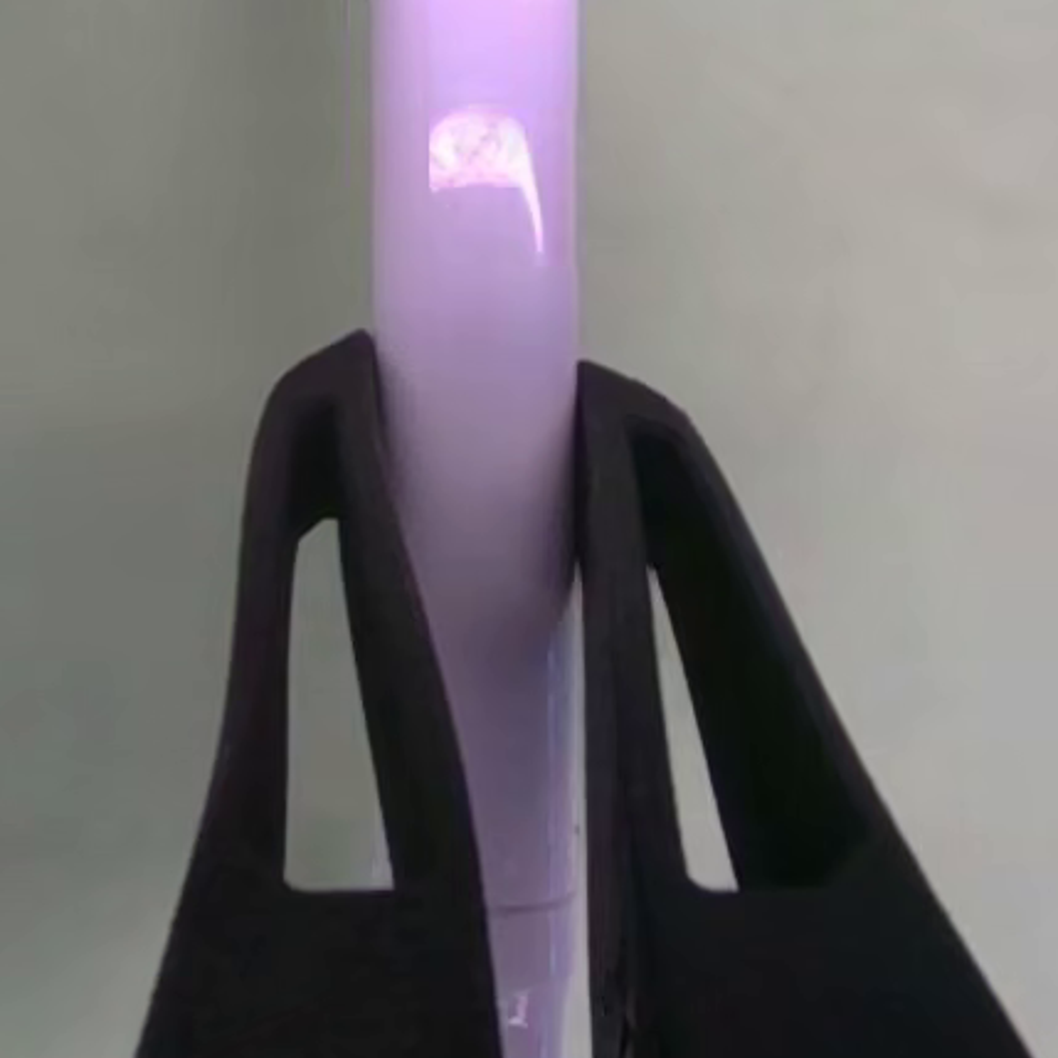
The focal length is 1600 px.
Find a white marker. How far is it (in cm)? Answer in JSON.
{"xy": [469, 48], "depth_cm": 13.5}
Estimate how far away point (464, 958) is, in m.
0.089
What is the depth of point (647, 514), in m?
0.132
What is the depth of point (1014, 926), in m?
0.171
